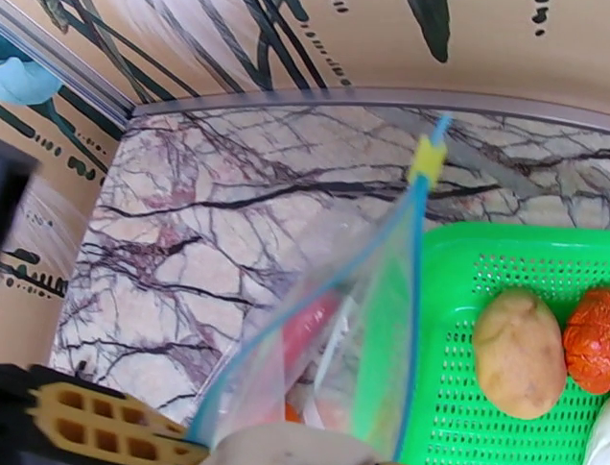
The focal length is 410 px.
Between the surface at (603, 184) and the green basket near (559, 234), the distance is 0.13 meters.
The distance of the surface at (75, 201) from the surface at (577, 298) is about 0.64 meters.
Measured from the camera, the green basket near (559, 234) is 0.23 meters away.
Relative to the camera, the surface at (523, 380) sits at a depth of 0.23 meters.
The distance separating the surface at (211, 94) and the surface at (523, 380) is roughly 0.48 meters.
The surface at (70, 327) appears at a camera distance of 0.49 meters.
